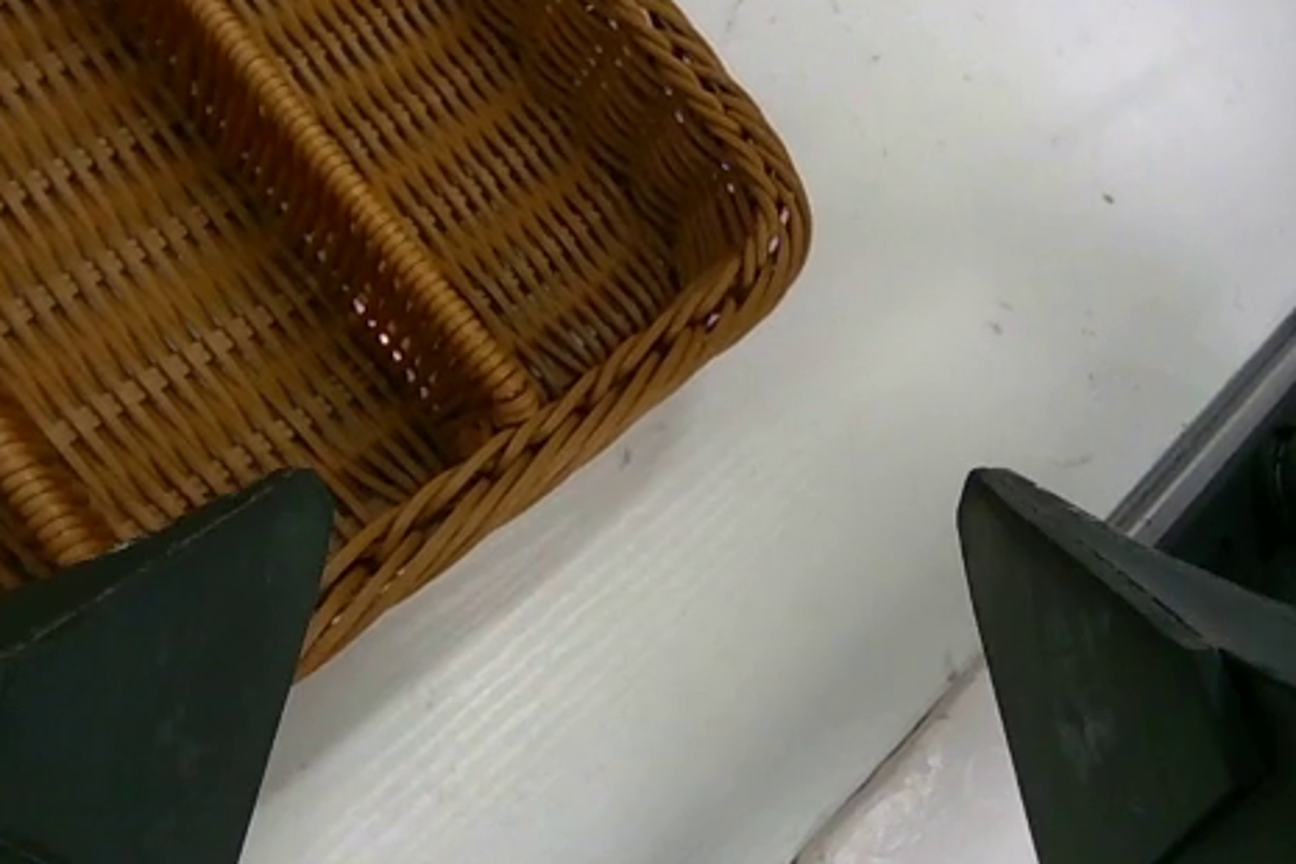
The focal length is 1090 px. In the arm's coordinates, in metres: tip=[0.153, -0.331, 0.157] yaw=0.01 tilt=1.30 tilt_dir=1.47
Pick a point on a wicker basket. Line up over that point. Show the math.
Wicker basket: at (257, 124)
Where the gripper would land: (431, 648)
Error right in the image ~ -0.060 m
Error up in the image ~ 0.110 m
Image right, in the arm's axes = (cos(yaw), sin(yaw)) = (cos(0.01), sin(0.01)) = (1.000, 0.010)
Image up, in the arm's axes = (-sin(yaw), cos(yaw)) = (-0.010, 1.000)
Move = error right * image right + error up * image up = -0.060 * (1.000, 0.010) + 0.110 * (-0.010, 1.000) = (-0.061, 0.109) m
Target = tip + move = (0.153, -0.331) + (-0.061, 0.109) = (0.092, -0.222) m
Distance to move = sqrt((-0.061)**2 + 0.109**2) = 0.125 m
Lined up before moving (within 0.02 m)? 0.125 >= 0.02, so no
